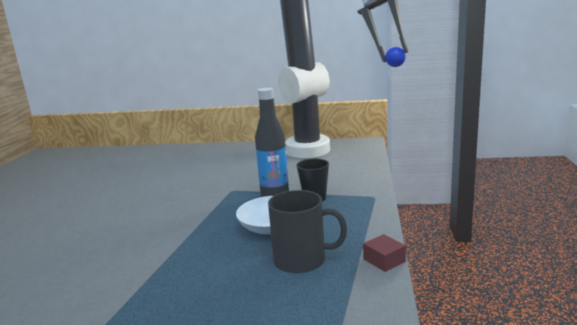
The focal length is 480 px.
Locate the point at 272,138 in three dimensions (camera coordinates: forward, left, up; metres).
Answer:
(0.931, 0.032, 0.046)

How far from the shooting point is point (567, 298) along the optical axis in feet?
5.806

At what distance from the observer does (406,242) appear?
2.228 meters

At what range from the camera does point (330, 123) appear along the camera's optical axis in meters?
1.356

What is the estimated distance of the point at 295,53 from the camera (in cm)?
116.3

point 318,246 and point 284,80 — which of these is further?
point 284,80

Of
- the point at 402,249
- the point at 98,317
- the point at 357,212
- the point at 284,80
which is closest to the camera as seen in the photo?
the point at 98,317

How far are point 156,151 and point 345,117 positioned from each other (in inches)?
21.46

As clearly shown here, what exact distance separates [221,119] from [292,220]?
740 millimetres

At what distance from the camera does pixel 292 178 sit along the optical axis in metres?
1.110

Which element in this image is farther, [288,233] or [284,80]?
[284,80]

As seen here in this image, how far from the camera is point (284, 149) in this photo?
3.133 feet

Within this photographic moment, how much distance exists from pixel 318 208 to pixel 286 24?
23.12 inches

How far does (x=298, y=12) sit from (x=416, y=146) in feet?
4.967

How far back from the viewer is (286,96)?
1204 millimetres

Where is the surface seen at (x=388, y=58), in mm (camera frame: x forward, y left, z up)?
(946, -196, 203)

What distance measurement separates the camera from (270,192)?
0.969 metres

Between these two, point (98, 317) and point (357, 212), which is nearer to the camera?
point (98, 317)

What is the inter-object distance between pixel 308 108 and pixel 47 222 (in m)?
0.635

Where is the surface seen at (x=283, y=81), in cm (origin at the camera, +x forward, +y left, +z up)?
(120.1, 1.4, 20.0)

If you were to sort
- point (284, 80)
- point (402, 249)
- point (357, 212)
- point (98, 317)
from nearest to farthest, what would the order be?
point (98, 317), point (402, 249), point (357, 212), point (284, 80)

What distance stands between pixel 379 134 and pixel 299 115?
268 mm

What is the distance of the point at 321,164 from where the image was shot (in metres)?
0.992
